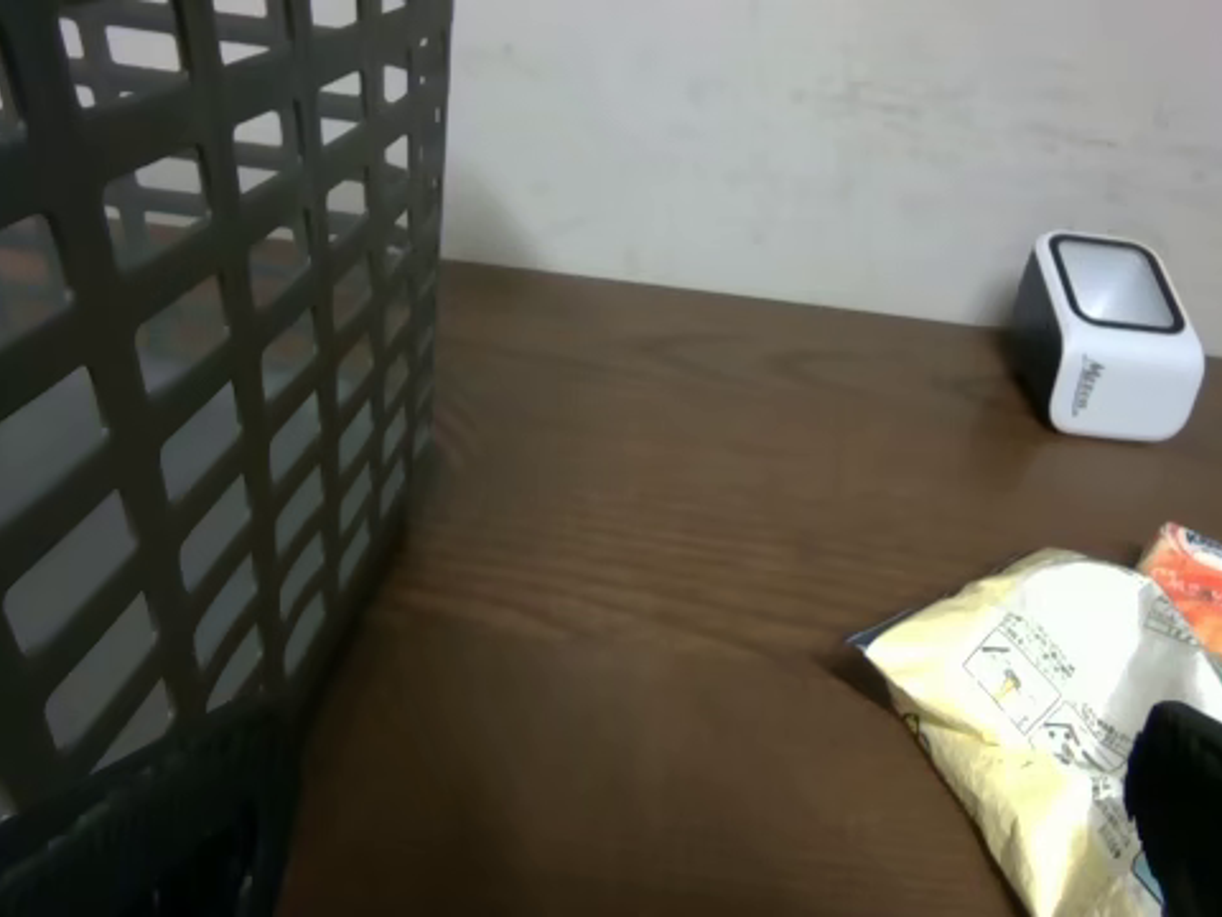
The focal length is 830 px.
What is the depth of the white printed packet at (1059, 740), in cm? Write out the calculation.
Actual size ≈ 9.2 cm
Edges: (962, 804), (1201, 648)
Size in pixels = √((1201 - 962)² + (804 - 648)²) = 285 px
Depth = focal length · actual size / size in pixels = 830 · 9.2 / 285 = 26.8 cm
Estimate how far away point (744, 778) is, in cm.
27.1
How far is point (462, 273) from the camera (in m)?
0.557
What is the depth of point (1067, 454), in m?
0.467
